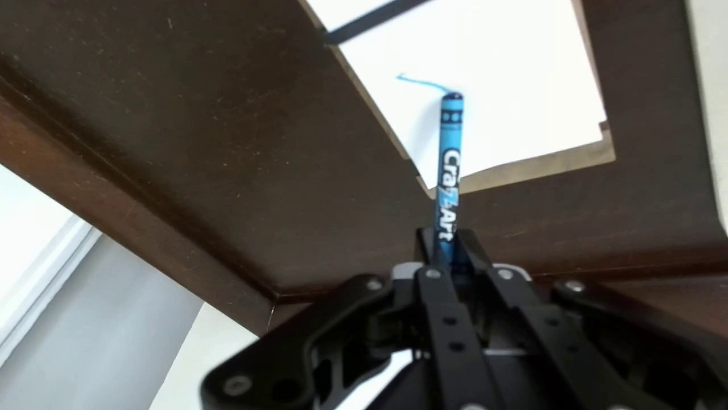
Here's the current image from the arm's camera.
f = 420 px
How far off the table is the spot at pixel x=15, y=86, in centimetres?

0.0

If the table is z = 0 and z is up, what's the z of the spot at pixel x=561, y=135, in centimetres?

2.3

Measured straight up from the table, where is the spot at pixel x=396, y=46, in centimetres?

2.2

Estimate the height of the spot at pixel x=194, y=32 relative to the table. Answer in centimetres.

0.0

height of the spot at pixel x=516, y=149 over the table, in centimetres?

2.4

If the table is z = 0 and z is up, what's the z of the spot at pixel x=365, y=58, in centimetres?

2.2

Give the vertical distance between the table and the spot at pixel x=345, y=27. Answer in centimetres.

2.3

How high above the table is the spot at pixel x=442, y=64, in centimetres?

2.2

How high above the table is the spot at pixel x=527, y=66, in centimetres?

2.2

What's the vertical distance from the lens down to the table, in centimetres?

15.6

